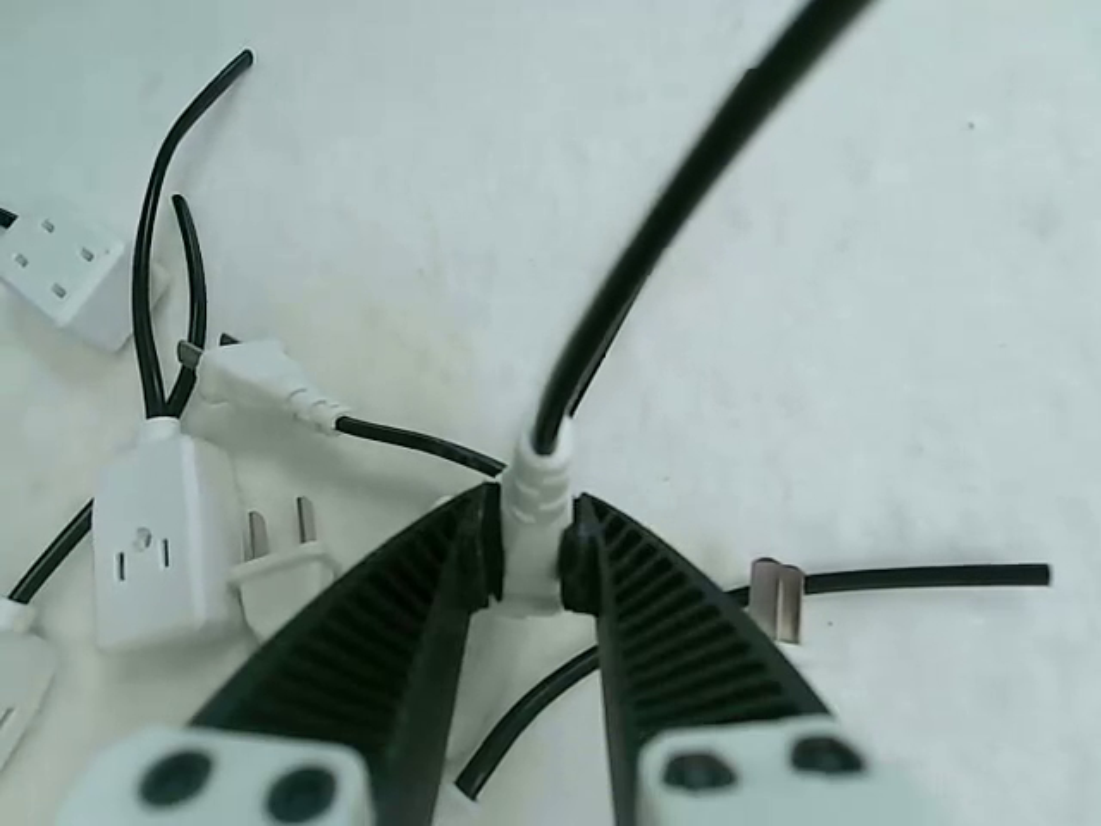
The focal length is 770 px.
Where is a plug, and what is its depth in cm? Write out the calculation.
Location: (166, 511)
Opposite edges: (162, 418), (172, 640)
Size in pixels = √((172 − 162)² + (640 − 418)²) = 222 px
Physical size ≈ 5.5 cm
Depth = focal length × physical size ÷ size in pixels = 770 × 5.5 ÷ 222 = 19.1 cm
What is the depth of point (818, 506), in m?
0.172
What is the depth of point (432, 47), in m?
0.234
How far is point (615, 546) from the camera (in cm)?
12.1
